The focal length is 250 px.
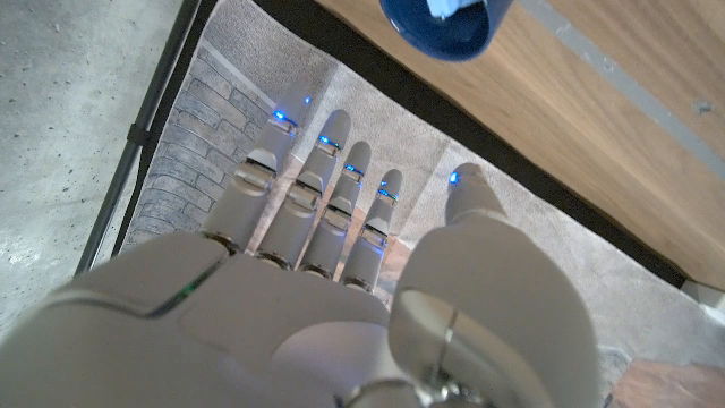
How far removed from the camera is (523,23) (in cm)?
25.8

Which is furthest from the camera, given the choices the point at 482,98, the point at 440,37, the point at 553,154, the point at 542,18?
the point at 553,154

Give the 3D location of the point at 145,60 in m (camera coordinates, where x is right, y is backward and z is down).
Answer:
(-0.399, -0.472, -0.260)

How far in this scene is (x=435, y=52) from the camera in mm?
194

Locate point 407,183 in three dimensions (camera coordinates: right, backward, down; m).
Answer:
(0.092, -0.462, -0.046)

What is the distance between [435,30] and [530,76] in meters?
0.204

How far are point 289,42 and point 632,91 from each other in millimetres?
443

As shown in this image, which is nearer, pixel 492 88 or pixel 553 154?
pixel 492 88

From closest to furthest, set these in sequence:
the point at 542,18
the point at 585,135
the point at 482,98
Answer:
the point at 542,18
the point at 585,135
the point at 482,98

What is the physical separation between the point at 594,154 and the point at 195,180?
648mm

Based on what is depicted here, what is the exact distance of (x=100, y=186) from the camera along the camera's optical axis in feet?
1.691

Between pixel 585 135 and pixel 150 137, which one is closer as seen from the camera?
pixel 585 135

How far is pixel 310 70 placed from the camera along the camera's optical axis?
412mm

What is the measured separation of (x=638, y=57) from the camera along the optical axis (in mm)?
226

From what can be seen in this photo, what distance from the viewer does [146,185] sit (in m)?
0.374

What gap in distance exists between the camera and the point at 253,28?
380 mm

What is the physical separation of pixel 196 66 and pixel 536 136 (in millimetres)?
548

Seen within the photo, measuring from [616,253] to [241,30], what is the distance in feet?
2.749

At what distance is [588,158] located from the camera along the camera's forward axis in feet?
1.351

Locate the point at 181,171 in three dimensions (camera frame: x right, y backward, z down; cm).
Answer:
(-28.7, -41.0, -5.8)

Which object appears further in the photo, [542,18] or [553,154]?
[553,154]

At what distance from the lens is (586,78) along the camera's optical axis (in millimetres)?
277

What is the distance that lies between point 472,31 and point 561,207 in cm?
53.0
